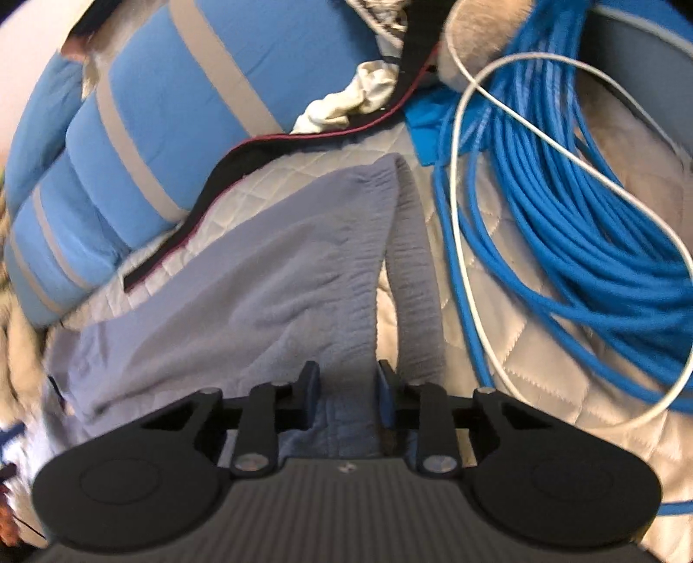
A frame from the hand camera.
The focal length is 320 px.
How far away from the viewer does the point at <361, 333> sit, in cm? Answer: Roughly 15.1 cm from the viewpoint.
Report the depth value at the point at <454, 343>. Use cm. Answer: That's 15.5 cm.
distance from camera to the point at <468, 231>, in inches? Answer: Its depth is about 7.1 in.
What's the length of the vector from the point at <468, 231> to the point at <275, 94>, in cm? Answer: My estimate is 30.5 cm.
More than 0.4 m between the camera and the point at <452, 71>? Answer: no
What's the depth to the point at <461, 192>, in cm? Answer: It's roughly 20.2 cm from the lens.
